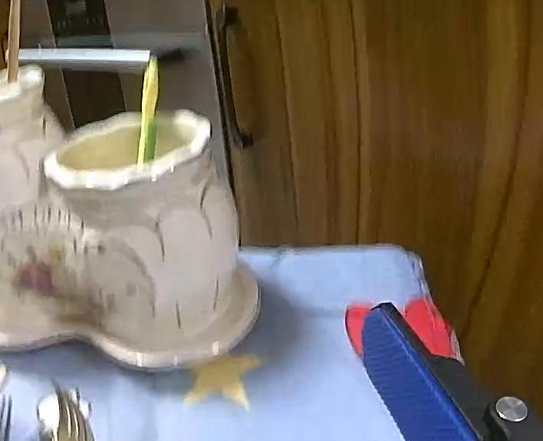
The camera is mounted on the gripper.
Which is the far one, the spot at pixel (238, 93) or the yellow-green plastic utensil at (146, 111)? Reply in plain English. Answer: That would be the spot at pixel (238, 93).
Is the ceramic holder at (88, 228) in front of the spot at pixel (222, 129), as seen from the camera? Write 1 for yes and 0 for no. Answer: 1
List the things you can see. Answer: Ceramic holder, yellow-green utensil, forks, blue patterned cloth, wood-grain panels, dark handle, blue and black gripper finger
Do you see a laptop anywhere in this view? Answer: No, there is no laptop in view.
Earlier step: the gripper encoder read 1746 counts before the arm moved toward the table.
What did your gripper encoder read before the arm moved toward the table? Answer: 1746 counts
Let me check the distance from the yellow-green plastic utensil at (146, 111) to the spot at pixel (204, 303). Reply in plain English. Answer: Somewhere around 10.2 centimetres.
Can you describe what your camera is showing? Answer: A cream-coloured ceramic holder with a yellow-green utensil in it stands on a light blue surface with printed shapes, in front of brown wood-grain panels.
